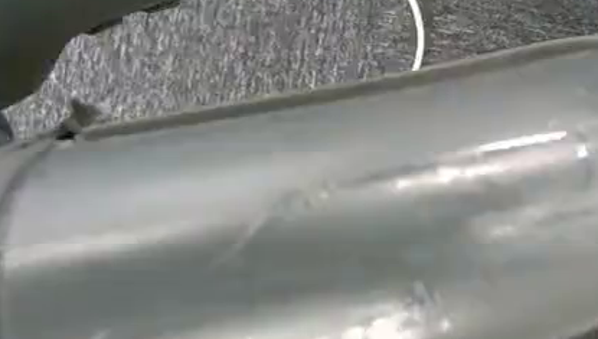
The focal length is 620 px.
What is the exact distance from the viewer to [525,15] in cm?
67.2

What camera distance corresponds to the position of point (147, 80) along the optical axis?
0.743 meters

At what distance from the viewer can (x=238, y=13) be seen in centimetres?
72.1

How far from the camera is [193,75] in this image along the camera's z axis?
2.413 ft

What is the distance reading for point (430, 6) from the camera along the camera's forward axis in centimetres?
68.8

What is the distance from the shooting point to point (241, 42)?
72.4 centimetres

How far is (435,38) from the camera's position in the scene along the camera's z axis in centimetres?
69.0

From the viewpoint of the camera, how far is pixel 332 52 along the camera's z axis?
71.1 cm
